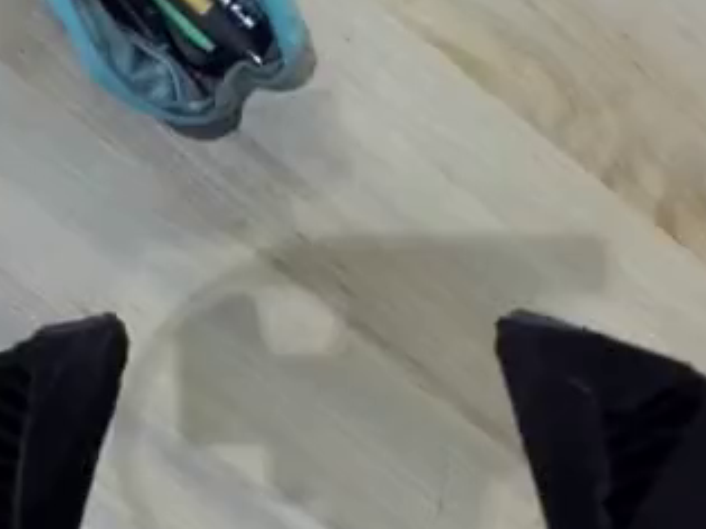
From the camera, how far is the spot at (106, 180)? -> 15.8 in
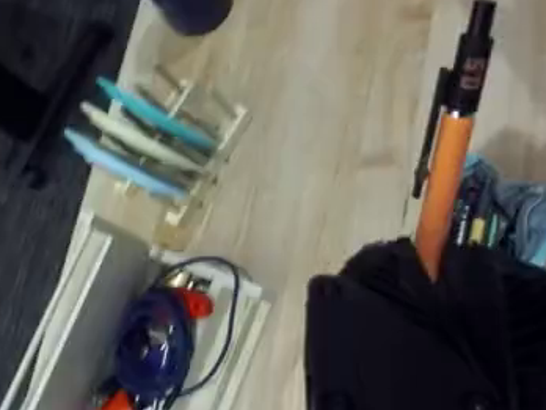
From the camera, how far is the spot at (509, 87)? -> 19.1 in
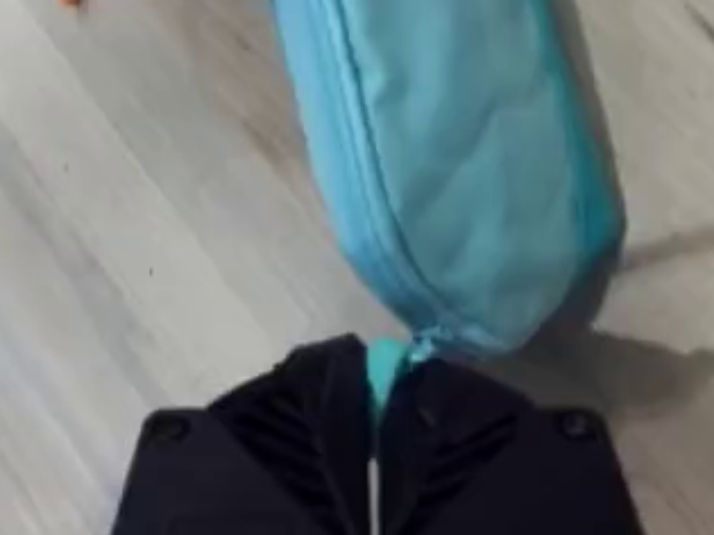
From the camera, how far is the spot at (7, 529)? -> 15.5 in
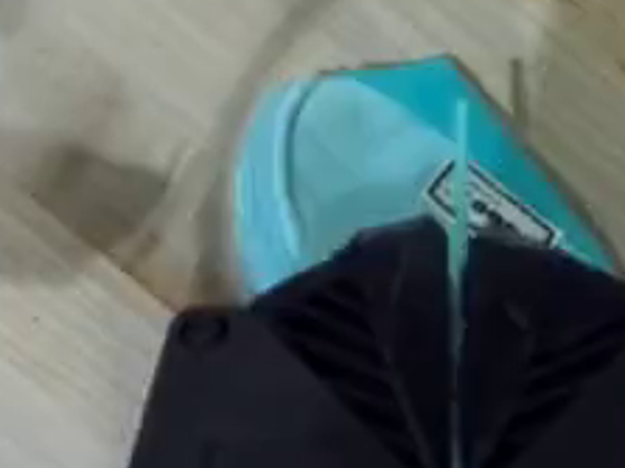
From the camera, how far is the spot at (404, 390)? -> 5.8 in
